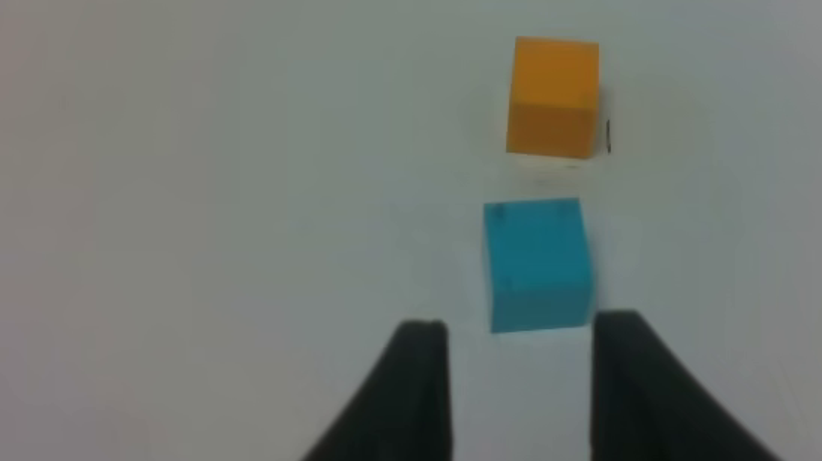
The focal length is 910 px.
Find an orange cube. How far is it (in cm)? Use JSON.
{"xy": [554, 101], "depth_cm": 40.3}
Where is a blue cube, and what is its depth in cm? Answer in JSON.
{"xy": [536, 250], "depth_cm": 36.0}
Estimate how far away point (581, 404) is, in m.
0.36
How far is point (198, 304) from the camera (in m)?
0.38
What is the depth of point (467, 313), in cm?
38.0
